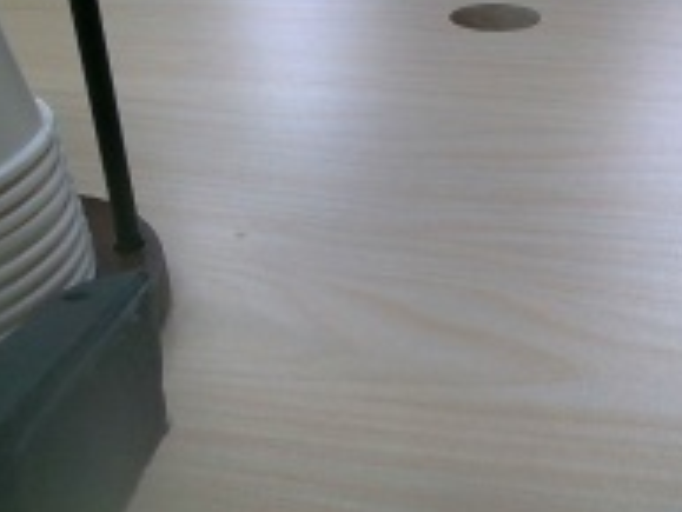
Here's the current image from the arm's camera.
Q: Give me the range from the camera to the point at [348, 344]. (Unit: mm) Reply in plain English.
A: The camera is separated from the point at [348, 344] by 199mm.
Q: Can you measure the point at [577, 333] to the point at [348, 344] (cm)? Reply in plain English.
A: The real-world distance between the point at [577, 333] and the point at [348, 344] is approximately 6cm.
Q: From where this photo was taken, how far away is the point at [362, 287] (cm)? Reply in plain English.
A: Looking through the camera, the point at [362, 287] is about 22cm away.
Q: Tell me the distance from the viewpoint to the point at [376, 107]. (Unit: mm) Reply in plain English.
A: From the viewpoint of this photo, the point at [376, 107] is 321mm away.
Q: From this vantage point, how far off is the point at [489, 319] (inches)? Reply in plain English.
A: Relative to the camera, the point at [489, 319] sits at a depth of 8in.
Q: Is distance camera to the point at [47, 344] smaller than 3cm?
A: No
